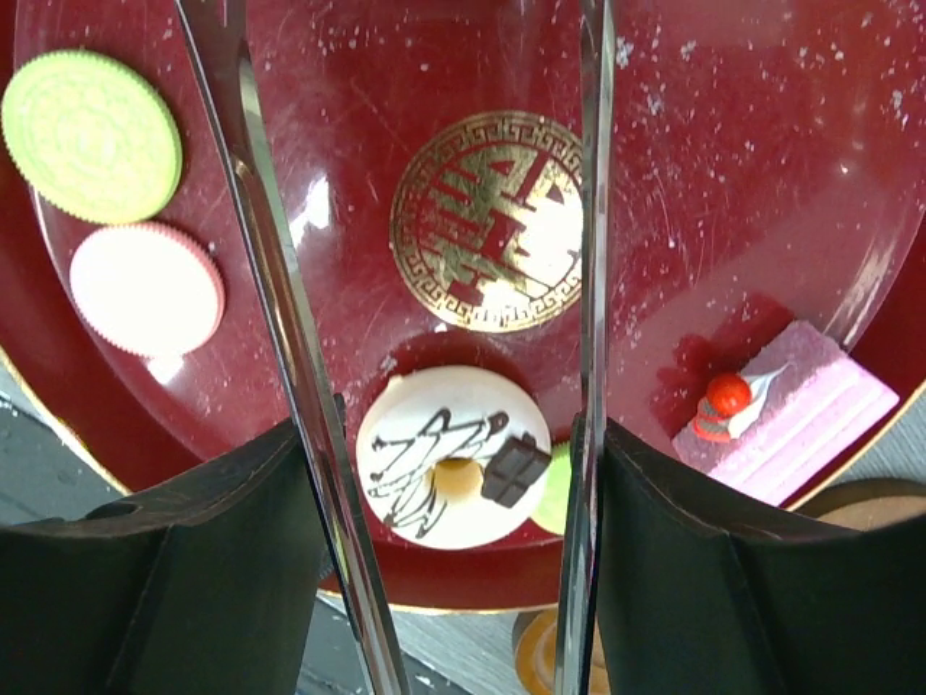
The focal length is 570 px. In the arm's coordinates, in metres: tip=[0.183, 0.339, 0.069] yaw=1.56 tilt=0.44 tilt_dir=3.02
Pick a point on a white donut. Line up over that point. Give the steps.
White donut: at (439, 413)
Where the gripper would land: (450, 338)
Error right in the image ≈ -0.004 m
Error up in the image ≈ -0.013 m
Image right, in the arm's axes = (cos(yaw), sin(yaw)) = (cos(1.56), sin(1.56)) = (0.011, 1.000)
Image up, in the arm's axes = (-sin(yaw), cos(yaw)) = (-1.000, 0.011)
Move = error right * image right + error up * image up = -0.004 * (0.011, 1.000) + (-0.013) * (-1.000, 0.011) = (0.013, -0.004) m
Goal = tip + move = (0.183, 0.339) + (0.013, -0.004) = (0.196, 0.335) m
Length of the move = sqrt(0.013^2 + (-0.004)^2) = 0.014 m
Lined up already (within 0.02 m)? 0.014 < 0.02, so yes
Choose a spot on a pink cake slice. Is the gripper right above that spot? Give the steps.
Pink cake slice: at (825, 398)
Where the gripper would land: (450, 338)
Error right in the image ≈ 0.122 m
Error up in the image ≈ -0.014 m
Image right, in the arm's axes = (cos(yaw), sin(yaw)) = (cos(1.56), sin(1.56)) = (0.011, 1.000)
Image up, in the arm's axes = (-sin(yaw), cos(yaw)) = (-1.000, 0.011)
Move = error right * image right + error up * image up = 0.122 * (0.011, 1.000) + (-0.014) * (-1.000, 0.011) = (0.015, 0.122) m
Goal = tip + move = (0.183, 0.339) + (0.015, 0.122) = (0.198, 0.461) m
Length of the move = sqrt(0.015^2 + 0.122^2) = 0.123 m
Lined up (within 0.02 m)? 0.123 >= 0.02, so no
